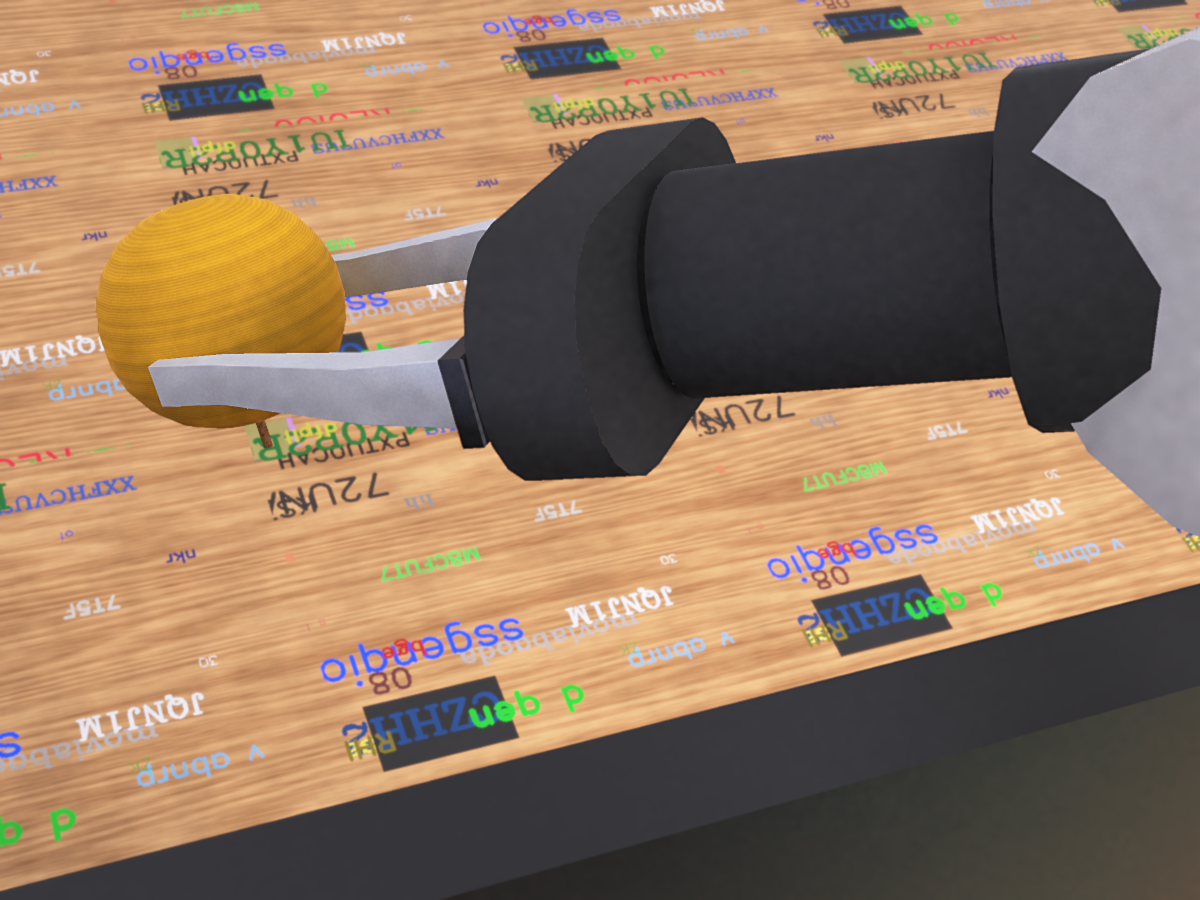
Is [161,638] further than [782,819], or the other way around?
[161,638]

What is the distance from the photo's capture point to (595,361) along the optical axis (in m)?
0.344

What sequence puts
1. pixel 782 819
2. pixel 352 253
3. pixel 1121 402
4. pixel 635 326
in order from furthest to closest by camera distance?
1. pixel 352 253
2. pixel 635 326
3. pixel 1121 402
4. pixel 782 819

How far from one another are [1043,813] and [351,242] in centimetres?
134.7

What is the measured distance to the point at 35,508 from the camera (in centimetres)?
135.3

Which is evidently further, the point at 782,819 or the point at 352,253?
the point at 352,253

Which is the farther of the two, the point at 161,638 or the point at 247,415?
the point at 161,638

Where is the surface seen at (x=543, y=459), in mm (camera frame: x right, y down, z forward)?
(-12, 2, 355)

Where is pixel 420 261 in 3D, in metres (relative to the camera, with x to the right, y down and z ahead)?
(-0.048, -0.050, 0.451)

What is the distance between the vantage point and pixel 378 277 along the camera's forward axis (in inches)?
17.89

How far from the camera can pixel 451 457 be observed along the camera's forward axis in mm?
1450

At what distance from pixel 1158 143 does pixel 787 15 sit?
5.673ft

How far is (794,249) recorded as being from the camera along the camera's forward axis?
34.8cm

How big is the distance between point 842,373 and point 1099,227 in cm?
6.7

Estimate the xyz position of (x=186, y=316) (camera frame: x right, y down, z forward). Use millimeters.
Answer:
(-99, -32, 405)

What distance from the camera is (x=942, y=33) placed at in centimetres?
198.4

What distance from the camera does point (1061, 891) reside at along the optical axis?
37.0 centimetres

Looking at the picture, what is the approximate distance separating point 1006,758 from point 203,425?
22.4cm

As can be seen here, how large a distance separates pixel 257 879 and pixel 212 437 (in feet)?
3.955

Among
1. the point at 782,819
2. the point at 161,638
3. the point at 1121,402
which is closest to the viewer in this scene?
the point at 782,819

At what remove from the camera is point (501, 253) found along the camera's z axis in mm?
349

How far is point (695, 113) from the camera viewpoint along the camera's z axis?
5.955ft
